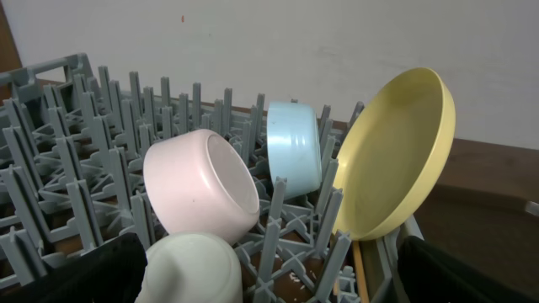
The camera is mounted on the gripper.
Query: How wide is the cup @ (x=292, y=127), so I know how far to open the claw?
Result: That'd be about 52 millimeters.
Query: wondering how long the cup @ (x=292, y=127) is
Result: About 99 millimeters.
